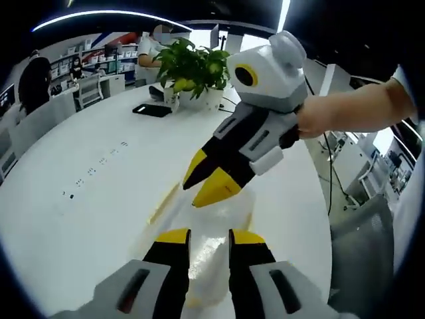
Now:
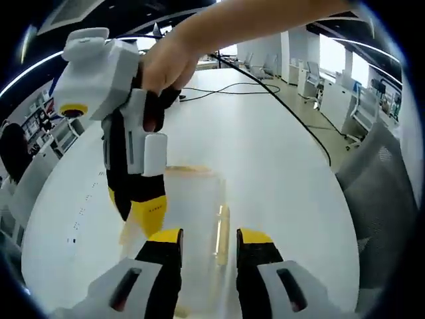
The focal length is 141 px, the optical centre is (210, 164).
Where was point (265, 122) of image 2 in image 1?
[289, 160]
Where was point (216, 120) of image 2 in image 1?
hidden
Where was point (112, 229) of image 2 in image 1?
[123, 203]
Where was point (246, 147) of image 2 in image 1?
[269, 176]
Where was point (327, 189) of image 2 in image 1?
[321, 233]
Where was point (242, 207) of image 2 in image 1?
[254, 225]
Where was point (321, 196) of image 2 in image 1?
[316, 238]
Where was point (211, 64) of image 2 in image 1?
hidden
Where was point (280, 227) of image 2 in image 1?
[279, 251]
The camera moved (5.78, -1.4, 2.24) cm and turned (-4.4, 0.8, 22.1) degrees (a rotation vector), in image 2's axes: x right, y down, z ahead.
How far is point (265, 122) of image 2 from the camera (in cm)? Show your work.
Same point in image 1: (289, 160)
Lens distortion: too large to triangulate
Depth by eye ≈ 39.0 cm
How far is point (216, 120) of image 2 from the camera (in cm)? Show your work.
Same point in image 1: hidden, so can't triangulate
Depth by eye ≈ 42.2 cm
